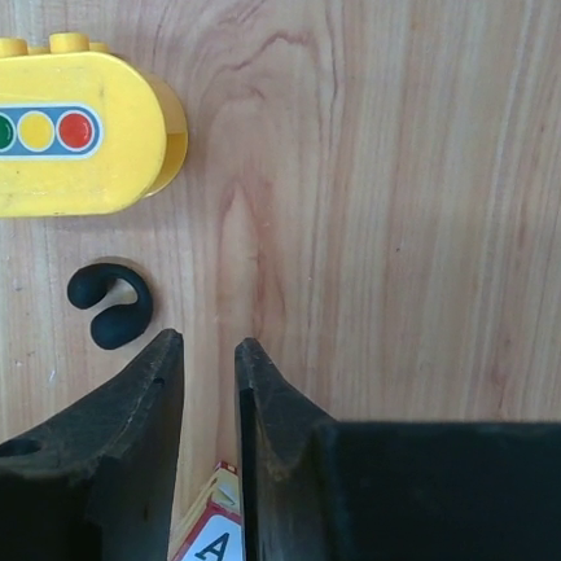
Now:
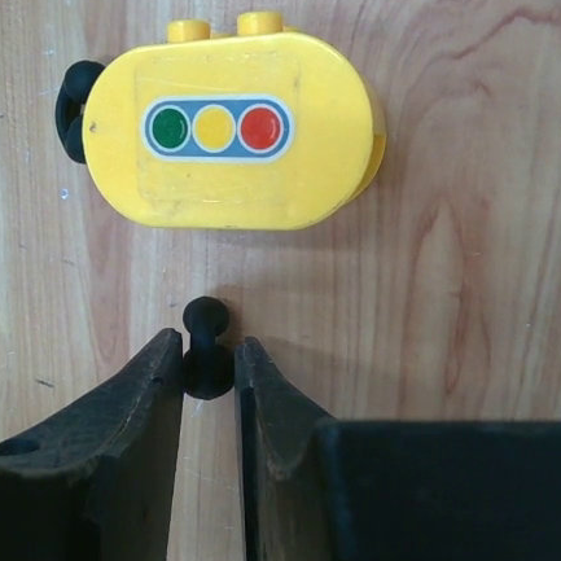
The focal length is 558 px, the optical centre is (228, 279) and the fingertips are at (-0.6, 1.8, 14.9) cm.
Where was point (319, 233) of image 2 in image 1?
[141, 216]
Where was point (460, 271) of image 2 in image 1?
[255, 239]
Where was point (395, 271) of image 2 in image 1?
[206, 243]
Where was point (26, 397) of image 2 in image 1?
out of view
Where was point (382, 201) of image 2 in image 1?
[190, 186]
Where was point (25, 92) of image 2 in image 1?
out of view
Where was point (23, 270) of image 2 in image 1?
out of view
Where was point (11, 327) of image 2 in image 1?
out of view
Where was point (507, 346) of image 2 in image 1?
[296, 297]
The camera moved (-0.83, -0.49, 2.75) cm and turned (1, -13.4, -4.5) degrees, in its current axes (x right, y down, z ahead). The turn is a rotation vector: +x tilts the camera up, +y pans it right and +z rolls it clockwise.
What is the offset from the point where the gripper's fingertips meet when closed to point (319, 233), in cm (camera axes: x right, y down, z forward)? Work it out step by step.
Same point in image 1: (141, 216)
Lens distortion: small
With the camera's turn undone = (141, 216) rotated by (-1, 13.4, 4.5) degrees = (277, 225)
Parallax in x = 277 - 319 = -42 px
Pixels from centre = 277 - 228 = 49 px
Depth = (focal length * move right - pixels from centre * move ahead) / parallax = (558 * (-0.83) - 49 * 2.75) / (-42) = (-463.14 - 134.75) / (-42) = -597.89 / (-42) = 14.2 cm
Right of the camera = (x - centre x) * depth / focal length = (319 - 228) * 14.2 / 558 = 2.3 cm
Down from the camera = (y - centre y) * depth / focal length = (233 - 279) * 14.2 / 558 = -1.2 cm
From the fingertips = (right, down, depth) - fingertips = (2.3, -1.2, 14.2) - (-0.6, 1.8, 14.9) = (2.9, -3.0, -0.7) cm
Between the fingers? no
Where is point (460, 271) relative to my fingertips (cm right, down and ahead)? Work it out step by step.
Same point in image 1: (255, 239)
Lens distortion: small
With the camera's turn undone = (255, 239) rotated by (-1, 13.4, 4.5) degrees = (392, 255)
Parallax in x = 392 - 460 = -68 px
Pixels from centre = 392 - 228 = 164 px
Depth = (focal length * move right - pixels from centre * move ahead) / parallax = (558 * (-0.83) - 164 * 2.75) / (-68) = (-463.14 - 451) / (-68) = -914.14 / (-68) = 13.4 cm
Right of the camera = (x - centre x) * depth / focal length = (460 - 228) * 13.4 / 558 = 5.6 cm
Down from the camera = (y - centre y) * depth / focal length = (271 - 279) * 13.4 / 558 = -0.2 cm
From the fingertips = (right, down, depth) - fingertips = (5.6, -0.2, 13.4) - (-0.6, 1.8, 14.9) = (6.2, -2.0, -1.5) cm
Between the fingers? no
